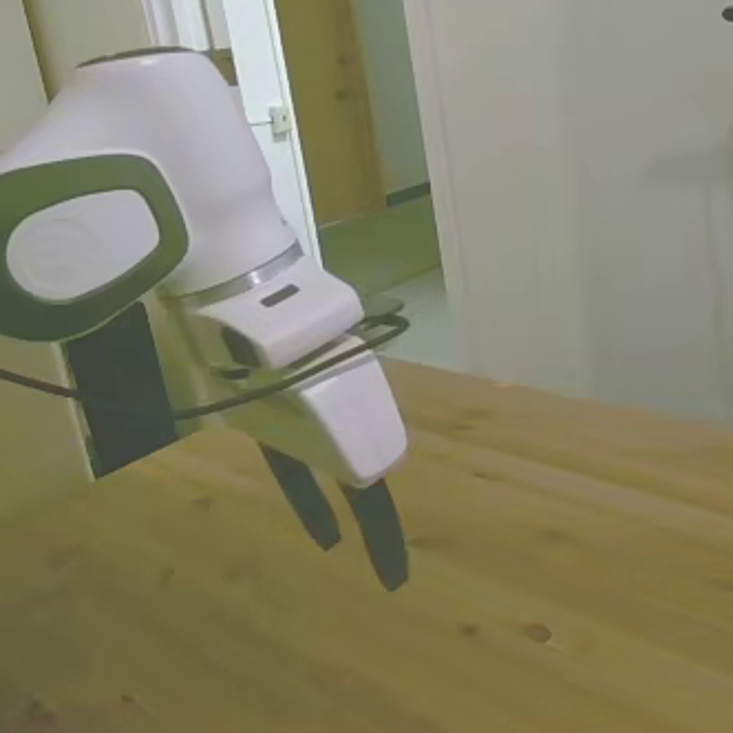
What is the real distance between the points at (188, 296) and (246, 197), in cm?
6.3
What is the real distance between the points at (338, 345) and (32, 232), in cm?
15.7
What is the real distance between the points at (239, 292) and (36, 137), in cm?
12.6
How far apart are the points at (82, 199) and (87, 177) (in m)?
0.011
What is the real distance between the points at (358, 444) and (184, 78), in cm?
21.3
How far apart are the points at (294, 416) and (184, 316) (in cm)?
8.3
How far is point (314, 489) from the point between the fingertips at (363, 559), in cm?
5.9
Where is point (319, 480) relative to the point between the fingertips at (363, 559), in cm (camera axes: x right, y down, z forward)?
-3.4, -4.7, 2.3
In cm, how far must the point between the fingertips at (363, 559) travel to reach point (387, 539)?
6.3
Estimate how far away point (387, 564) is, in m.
0.528
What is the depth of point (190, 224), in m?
0.450
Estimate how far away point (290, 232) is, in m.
0.502
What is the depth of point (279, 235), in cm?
49.1
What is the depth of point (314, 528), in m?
0.597
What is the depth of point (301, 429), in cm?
49.4
